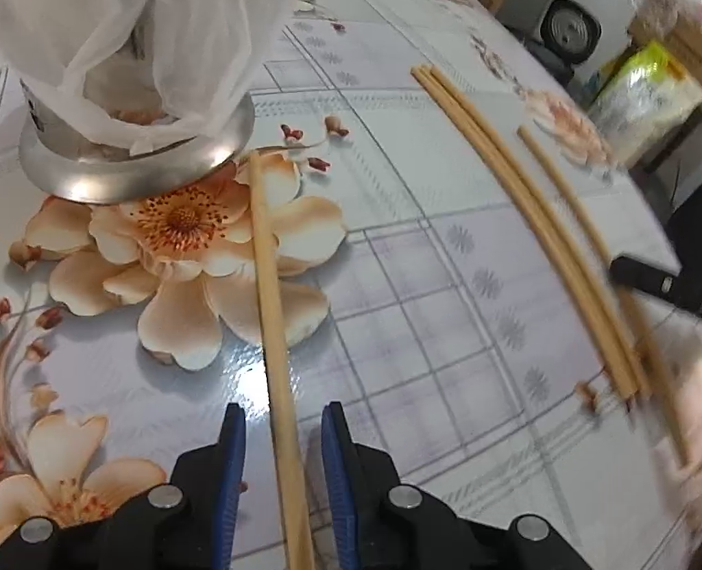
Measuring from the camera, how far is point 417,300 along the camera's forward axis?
166mm

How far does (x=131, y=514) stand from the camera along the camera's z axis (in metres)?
0.061

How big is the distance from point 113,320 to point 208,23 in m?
0.103

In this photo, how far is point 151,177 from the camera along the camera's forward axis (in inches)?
6.02

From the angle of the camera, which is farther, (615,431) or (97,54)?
(615,431)

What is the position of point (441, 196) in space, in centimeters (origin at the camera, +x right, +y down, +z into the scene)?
(4.5, -4.3, 20.2)

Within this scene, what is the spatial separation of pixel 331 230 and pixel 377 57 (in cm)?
16.7

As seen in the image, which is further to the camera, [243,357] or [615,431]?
[615,431]

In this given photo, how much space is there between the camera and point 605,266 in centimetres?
22.1

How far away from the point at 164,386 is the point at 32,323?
2.21 inches

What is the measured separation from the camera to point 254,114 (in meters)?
0.198

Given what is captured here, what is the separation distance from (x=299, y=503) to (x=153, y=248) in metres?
0.105

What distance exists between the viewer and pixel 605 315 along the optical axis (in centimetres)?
19.3

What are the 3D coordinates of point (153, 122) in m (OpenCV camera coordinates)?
(-0.065, -0.058, 0.127)

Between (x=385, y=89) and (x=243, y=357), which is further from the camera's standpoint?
(x=385, y=89)

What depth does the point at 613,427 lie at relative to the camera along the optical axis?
16.5 centimetres

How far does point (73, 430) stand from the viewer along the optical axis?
105 millimetres

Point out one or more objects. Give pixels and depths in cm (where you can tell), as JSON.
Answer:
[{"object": "floral tablecloth", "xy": [414, 281], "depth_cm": 17.1}, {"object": "grain sack", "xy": [648, 96]}, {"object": "single chopstick", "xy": [277, 350], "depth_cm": 13.8}, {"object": "steel utensil holder", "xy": [133, 164], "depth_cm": 14.8}]
